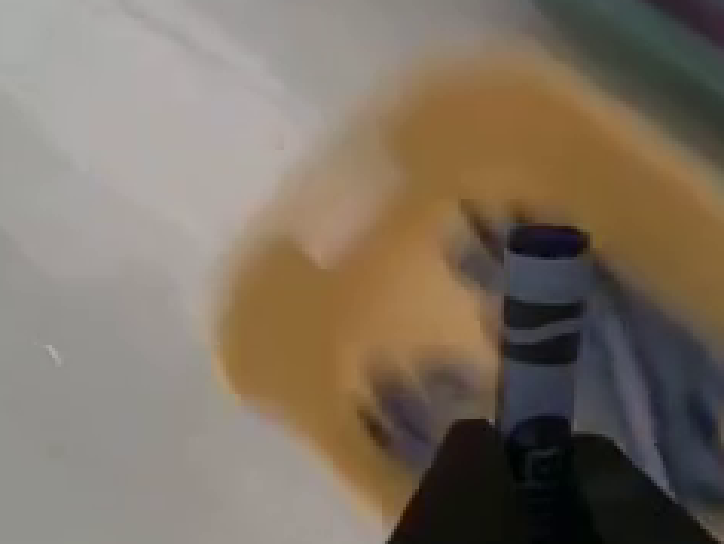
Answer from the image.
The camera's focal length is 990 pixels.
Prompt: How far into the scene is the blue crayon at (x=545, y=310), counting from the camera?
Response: 10.4 cm

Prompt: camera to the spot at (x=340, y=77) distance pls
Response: 32.2 cm

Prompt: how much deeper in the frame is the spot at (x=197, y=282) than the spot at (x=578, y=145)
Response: 5.7 cm

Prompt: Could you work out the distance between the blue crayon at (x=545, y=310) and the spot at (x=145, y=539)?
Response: 21.7 cm

